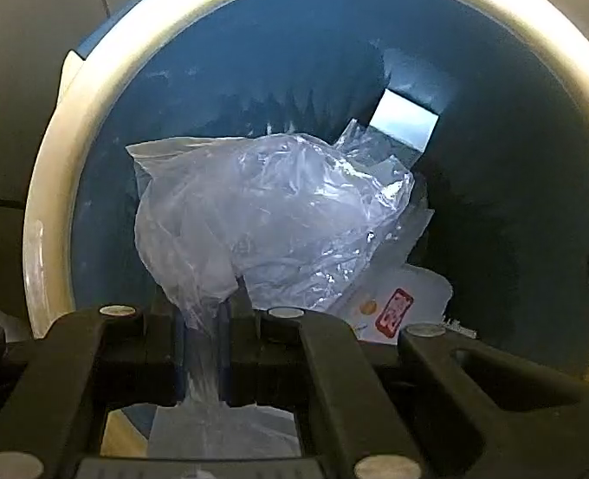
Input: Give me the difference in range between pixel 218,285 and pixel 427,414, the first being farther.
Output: Roughly 1.9 inches.
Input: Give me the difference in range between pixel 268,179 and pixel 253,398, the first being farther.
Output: Roughly 2.4 inches.
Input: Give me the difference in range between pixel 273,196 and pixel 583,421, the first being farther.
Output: Roughly 3.6 inches.
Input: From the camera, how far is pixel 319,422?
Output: Roughly 3.1 inches.
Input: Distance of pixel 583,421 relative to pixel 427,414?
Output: Roughly 0.9 inches.
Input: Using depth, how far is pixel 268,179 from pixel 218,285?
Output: Roughly 1.6 inches.
